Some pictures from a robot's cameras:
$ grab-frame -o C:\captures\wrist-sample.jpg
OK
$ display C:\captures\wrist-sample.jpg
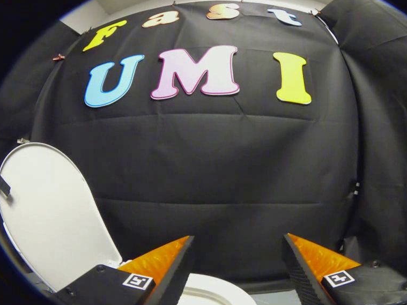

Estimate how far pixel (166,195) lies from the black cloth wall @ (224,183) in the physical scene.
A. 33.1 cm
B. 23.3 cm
B
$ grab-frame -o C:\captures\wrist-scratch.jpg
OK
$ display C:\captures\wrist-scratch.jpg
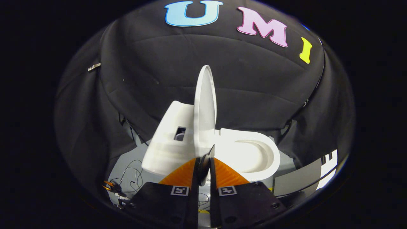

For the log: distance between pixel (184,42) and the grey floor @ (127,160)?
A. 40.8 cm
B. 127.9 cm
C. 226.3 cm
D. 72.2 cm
B
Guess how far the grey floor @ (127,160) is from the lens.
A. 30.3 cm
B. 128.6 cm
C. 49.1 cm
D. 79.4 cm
D
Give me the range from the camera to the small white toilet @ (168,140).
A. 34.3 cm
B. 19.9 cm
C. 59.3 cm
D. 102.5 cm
A
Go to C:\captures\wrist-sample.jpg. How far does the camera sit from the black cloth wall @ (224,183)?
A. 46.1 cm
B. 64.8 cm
B
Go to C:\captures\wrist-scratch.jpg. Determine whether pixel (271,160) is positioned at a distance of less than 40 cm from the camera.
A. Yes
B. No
B
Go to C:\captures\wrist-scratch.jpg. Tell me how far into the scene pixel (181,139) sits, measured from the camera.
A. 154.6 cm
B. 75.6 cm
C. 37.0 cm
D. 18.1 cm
C
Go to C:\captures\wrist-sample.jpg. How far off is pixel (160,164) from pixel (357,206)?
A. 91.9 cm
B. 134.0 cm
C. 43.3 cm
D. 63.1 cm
A
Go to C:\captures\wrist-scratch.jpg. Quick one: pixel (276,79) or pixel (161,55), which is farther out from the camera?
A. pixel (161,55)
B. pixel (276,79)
B
